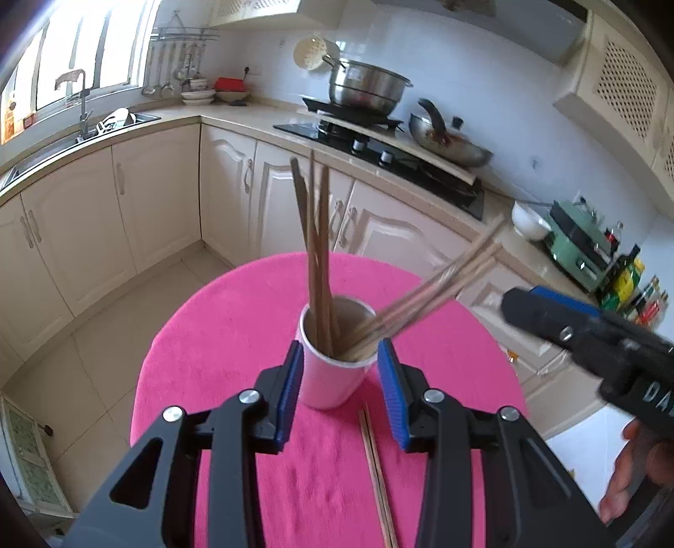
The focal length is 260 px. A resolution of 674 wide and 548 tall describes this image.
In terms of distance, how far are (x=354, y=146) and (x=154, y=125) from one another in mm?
796

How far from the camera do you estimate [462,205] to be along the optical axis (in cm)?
64.9

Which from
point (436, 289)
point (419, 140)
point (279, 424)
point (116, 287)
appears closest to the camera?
point (279, 424)

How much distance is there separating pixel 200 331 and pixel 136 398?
0.409ft

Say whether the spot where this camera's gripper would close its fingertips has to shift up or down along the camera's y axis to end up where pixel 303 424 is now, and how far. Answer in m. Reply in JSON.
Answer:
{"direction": "down", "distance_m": 0.119}

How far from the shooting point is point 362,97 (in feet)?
2.35

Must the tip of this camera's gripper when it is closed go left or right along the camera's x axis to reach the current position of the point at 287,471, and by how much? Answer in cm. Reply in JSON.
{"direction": "left", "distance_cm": 5.2}

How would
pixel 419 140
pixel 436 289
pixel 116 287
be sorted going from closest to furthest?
pixel 436 289 < pixel 419 140 < pixel 116 287

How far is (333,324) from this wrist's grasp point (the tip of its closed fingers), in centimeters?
11.4

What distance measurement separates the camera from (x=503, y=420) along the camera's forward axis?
61mm

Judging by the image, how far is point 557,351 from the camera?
55.5cm

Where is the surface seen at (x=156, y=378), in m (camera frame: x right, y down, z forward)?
(-0.212, 0.111, 0.231)

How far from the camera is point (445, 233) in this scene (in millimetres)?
614

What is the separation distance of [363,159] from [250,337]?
24.15 inches

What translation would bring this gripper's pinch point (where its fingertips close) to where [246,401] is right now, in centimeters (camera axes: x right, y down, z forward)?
(-3.0, 0.3, -5.7)

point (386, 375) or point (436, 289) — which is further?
point (436, 289)

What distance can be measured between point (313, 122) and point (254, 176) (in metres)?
0.40

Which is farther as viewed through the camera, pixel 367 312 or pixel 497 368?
pixel 497 368

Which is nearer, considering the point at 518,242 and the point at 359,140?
the point at 518,242

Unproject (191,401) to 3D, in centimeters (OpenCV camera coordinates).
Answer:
(-16.2, 13.0, 23.0)

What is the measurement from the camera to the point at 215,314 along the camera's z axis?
320 mm

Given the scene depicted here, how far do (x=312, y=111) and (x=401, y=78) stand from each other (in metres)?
0.34

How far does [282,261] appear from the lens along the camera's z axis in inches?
16.88

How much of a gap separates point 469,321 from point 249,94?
1.78 meters

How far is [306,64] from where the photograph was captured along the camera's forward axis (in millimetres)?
1002

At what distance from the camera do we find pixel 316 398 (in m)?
0.25

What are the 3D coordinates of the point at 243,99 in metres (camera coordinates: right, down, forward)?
(-0.639, -1.222, 1.329)
